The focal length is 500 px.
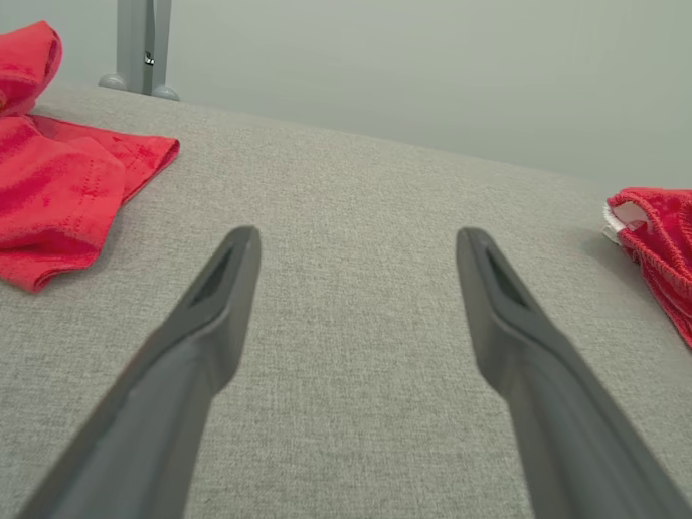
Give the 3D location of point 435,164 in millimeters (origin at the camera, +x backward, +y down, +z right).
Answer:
(-415, -82, 76)

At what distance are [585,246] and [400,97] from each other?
16.29 inches

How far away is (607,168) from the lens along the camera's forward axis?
80.2cm

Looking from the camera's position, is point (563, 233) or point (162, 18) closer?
point (563, 233)

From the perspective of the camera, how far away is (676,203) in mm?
320

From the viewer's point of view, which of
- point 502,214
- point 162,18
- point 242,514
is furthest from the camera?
point 162,18

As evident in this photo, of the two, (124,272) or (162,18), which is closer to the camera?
(124,272)

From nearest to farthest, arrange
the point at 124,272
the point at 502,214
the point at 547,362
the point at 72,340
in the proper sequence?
the point at 547,362, the point at 72,340, the point at 124,272, the point at 502,214

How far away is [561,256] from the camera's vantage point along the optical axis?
1.096 ft

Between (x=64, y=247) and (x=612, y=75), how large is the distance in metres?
0.76

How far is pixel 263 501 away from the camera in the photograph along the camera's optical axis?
0.17 m

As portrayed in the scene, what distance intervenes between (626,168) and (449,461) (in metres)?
0.78

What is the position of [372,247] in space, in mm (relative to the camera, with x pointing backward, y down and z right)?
(-282, -7, 15)

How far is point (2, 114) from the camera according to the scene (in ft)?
0.74

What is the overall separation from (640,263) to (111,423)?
367 millimetres

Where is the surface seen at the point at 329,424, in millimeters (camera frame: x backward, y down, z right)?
(-197, 64, -6)

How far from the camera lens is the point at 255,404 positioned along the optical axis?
0.634ft

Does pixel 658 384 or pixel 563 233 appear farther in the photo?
pixel 563 233

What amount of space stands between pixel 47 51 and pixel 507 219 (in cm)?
30.6

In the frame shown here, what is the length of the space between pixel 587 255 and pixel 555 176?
154mm

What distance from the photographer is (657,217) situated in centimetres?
31.4

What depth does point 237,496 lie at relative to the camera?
0.17 metres

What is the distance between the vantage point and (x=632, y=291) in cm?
32.7
